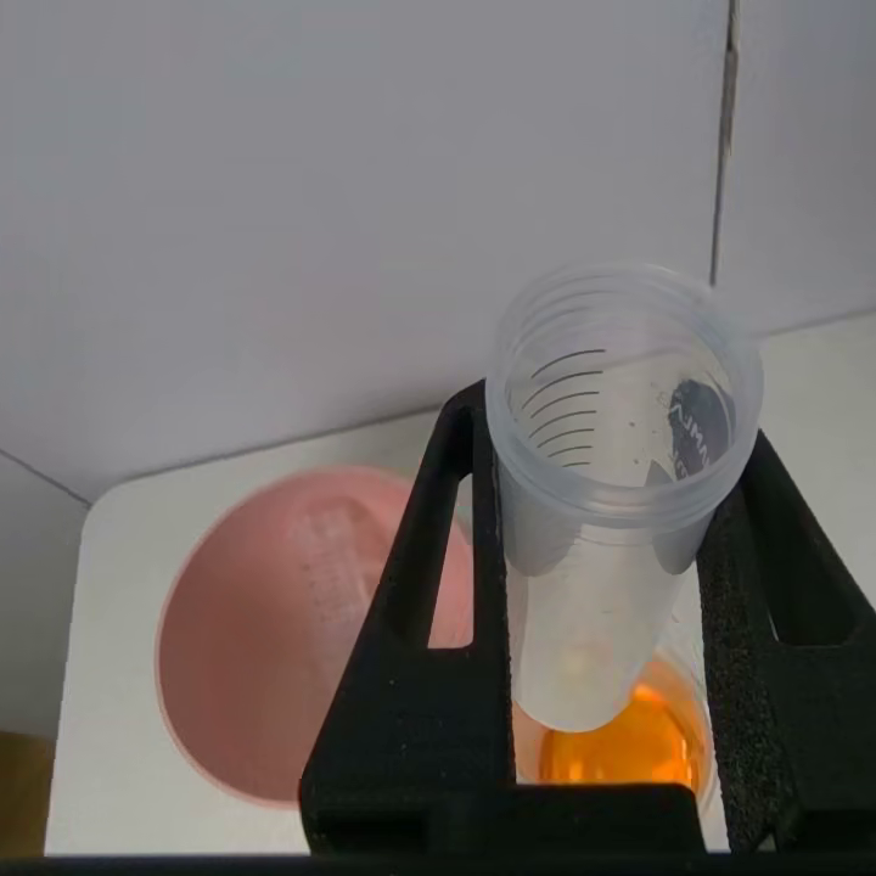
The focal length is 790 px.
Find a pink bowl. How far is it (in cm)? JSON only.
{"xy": [278, 579], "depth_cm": 40.4}
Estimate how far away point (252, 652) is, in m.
0.39
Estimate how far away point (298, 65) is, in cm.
26.6
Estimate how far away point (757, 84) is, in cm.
30.3
